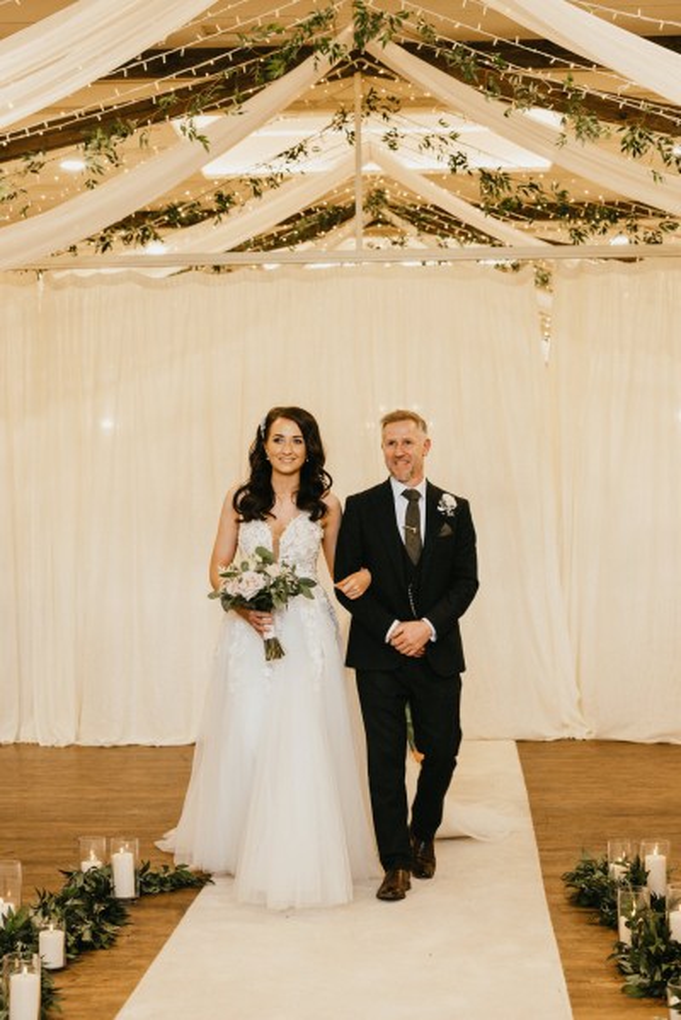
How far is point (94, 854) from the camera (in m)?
4.629
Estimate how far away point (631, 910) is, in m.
3.986
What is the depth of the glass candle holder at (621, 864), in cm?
446.9
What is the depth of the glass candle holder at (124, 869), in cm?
459.4
